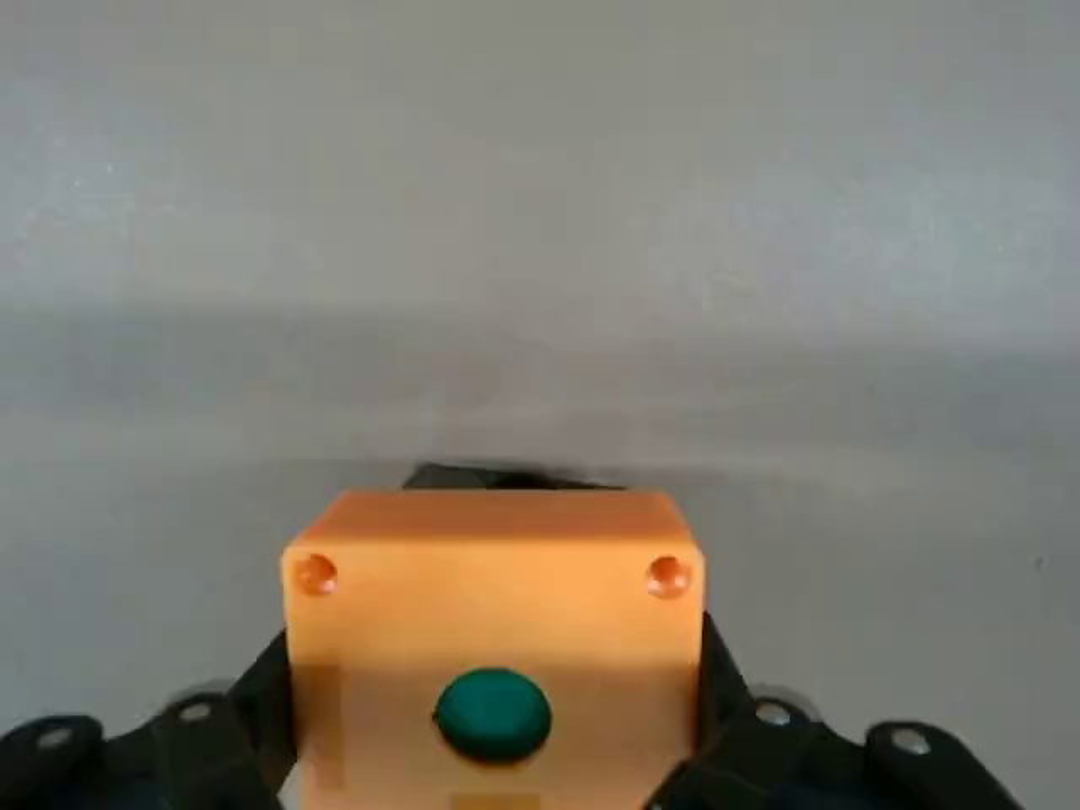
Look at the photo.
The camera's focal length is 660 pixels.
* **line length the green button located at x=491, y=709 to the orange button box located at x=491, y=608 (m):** 0.020
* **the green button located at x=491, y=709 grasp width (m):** 0.022
